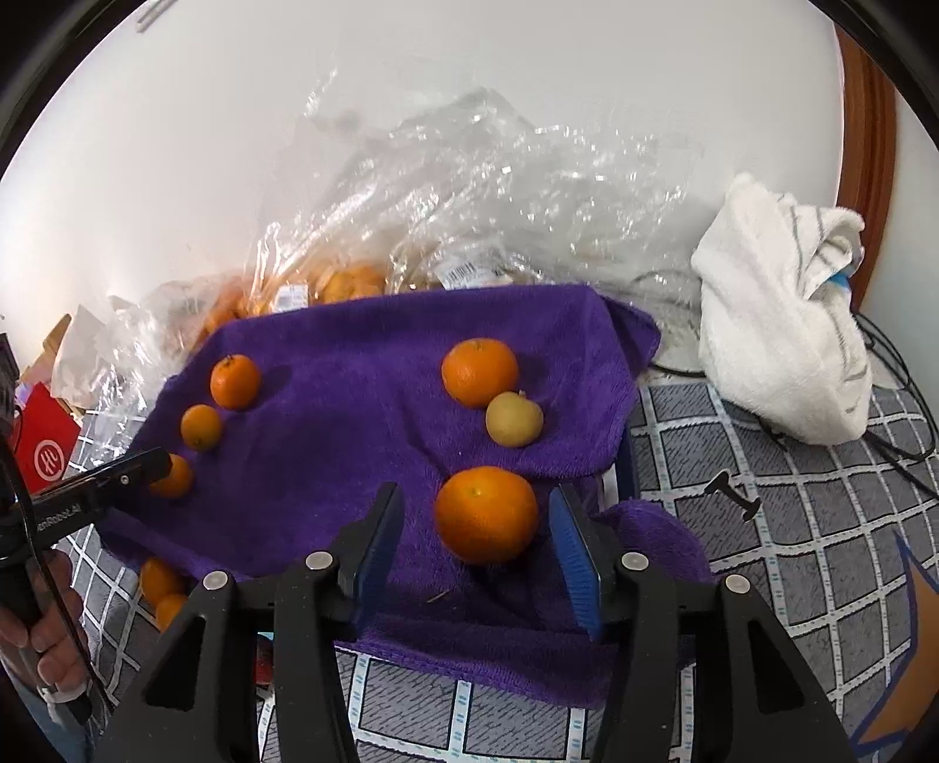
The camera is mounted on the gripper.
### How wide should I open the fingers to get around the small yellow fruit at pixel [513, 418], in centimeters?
Roughly 2.8 centimeters.

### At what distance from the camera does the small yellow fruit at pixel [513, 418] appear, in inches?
Roughly 6.5 inches.

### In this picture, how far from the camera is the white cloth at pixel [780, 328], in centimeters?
Roughly 13.3 centimeters.

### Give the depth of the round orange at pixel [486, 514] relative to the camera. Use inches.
Roughly 4.9 inches.

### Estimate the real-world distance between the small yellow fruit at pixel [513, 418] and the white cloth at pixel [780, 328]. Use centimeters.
Roughly 14.8 centimeters.

